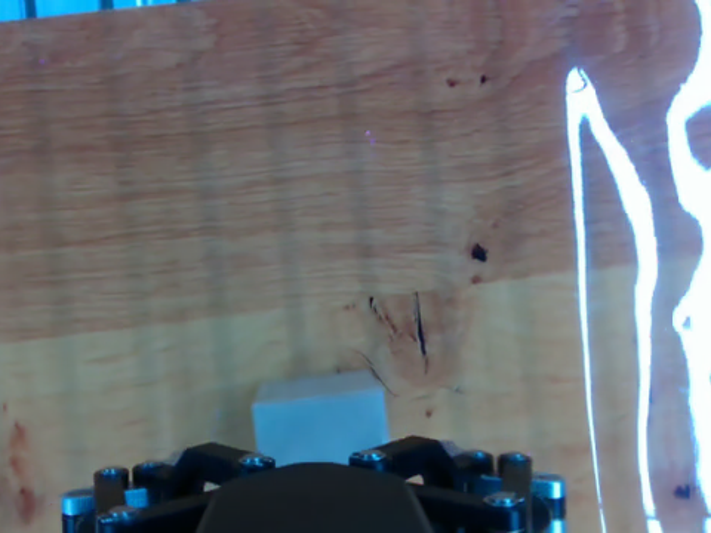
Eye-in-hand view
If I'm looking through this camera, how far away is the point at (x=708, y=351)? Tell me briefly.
37.4 cm.
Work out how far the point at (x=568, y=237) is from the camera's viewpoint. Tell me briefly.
Approximately 36.8 cm.
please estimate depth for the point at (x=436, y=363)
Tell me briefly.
Maybe 36.0 cm.
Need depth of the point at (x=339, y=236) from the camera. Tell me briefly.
Maybe 35.6 cm.
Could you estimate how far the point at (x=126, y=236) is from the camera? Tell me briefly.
Its depth is about 34.5 cm.
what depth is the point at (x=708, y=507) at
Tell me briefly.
37.3 cm from the camera.
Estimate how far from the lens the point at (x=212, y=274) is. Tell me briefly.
It's 34.9 cm away.
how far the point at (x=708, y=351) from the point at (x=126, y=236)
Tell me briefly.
Around 31.8 cm.
